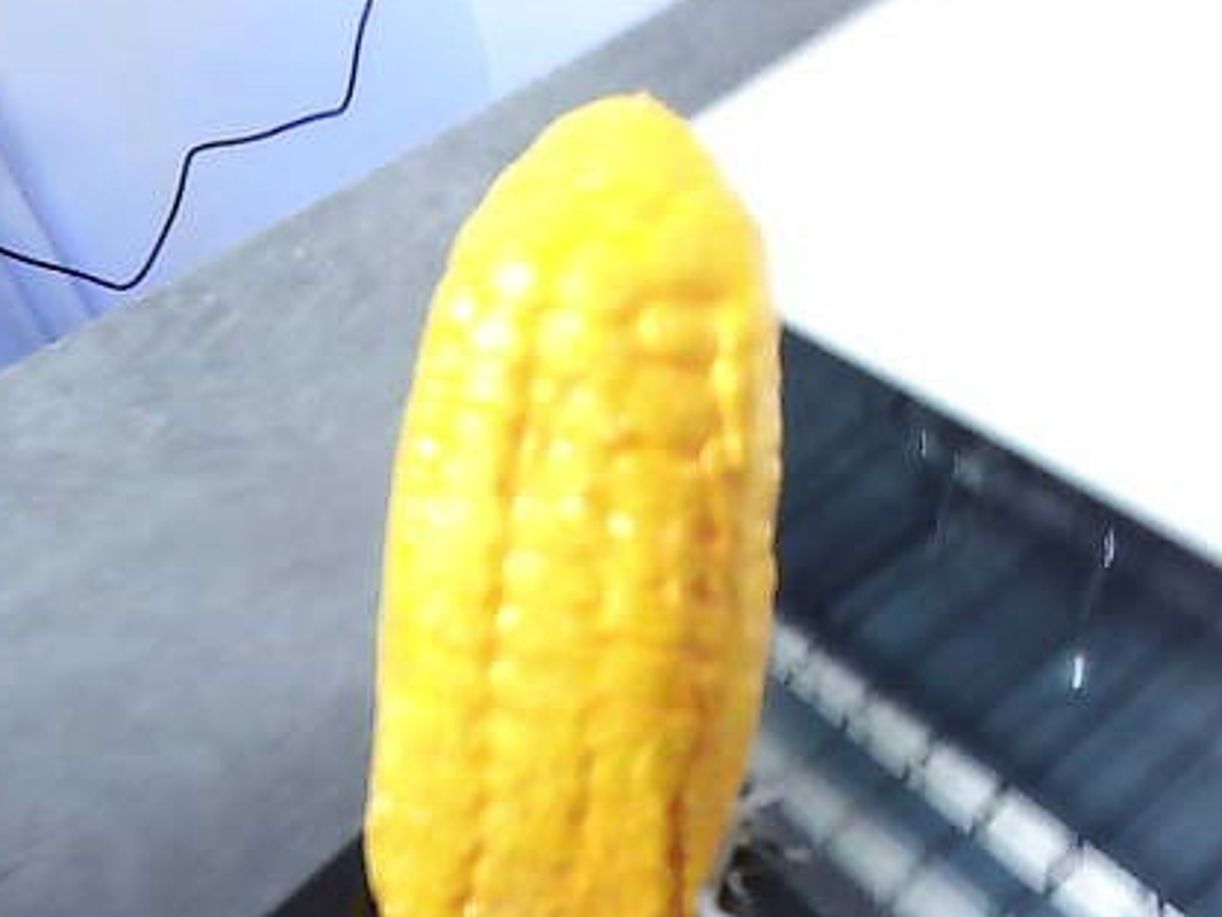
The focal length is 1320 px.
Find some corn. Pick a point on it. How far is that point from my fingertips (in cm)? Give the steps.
Where the fingertips would meet: at (548, 865), depth ~ 13.4 cm
Corn: at (588, 465), depth ~ 10.1 cm
Ahead = object depth - fingertip depth = 10.1 - 13.4 = -3.3 cm
Right of the fingertips ~ 0.3 cm
Down from the fingertips ~ -3.7 cm
Distance = sqrt(ahead**2 + right**2 + down**2) = sqrt((-3.3)**2 + 0.3**2 + (-3.7)**2) = 5.0 cm
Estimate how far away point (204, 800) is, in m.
0.508
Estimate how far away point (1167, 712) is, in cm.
41.2
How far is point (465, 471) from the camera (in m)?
0.103
